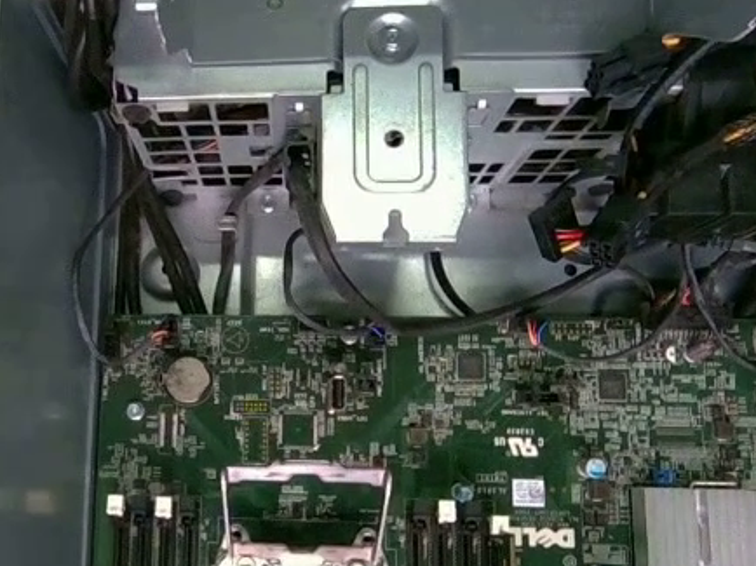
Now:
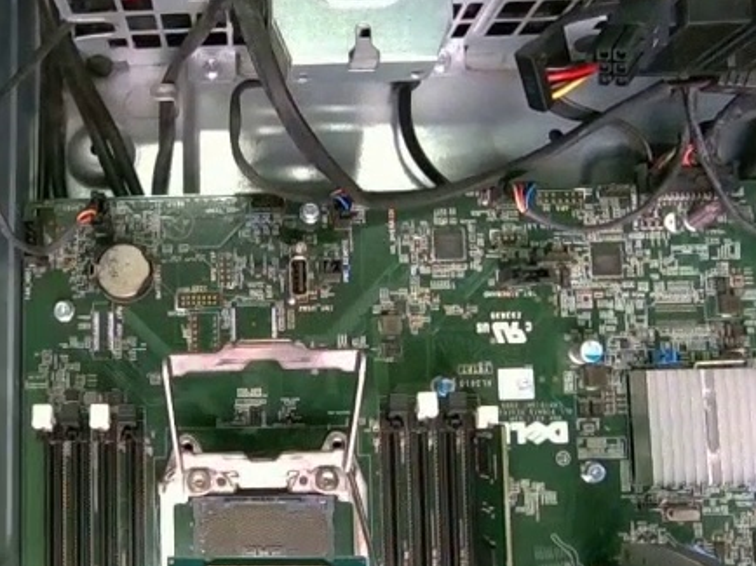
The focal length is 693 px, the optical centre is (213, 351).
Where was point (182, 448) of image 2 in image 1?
[232, 535]
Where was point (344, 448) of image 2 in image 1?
[373, 543]
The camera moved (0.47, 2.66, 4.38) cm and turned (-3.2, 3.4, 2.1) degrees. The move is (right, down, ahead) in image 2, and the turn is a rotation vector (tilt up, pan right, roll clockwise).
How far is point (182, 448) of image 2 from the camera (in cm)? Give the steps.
Same point in image 1: (232, 535)
Lens distortion: small
Without the rotation = (232, 535) rotated by (3.2, -3.4, -2.1) degrees = (197, 494)
Shift in y = 494 − 448 = 46 px
Pixels from centre = 494 − 351 = 143 px
Depth = (focal length × move down − pixels from centre × move ahead) / shift = (693 × 2.66 − 143 × 4.38) / 46 = (1843.38 − 626.34) / 46 = 1217.04 / 46 = 26.5 cm
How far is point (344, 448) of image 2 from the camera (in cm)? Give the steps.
Same point in image 1: (373, 543)
Lens distortion: small
Without the rotation = (373, 543) rotated by (3.2, -3.4, -2.1) degrees = (334, 495)
Shift in y = 495 − 448 = 47 px
Pixels from centre = 495 − 351 = 144 px
Depth = (focal length × move down − pixels from centre × move ahead) / shift = (693 × 2.66 − 144 × 4.38) / 47 = (1843.38 − 630.72) / 47 = 1212.66 / 47 = 25.8 cm
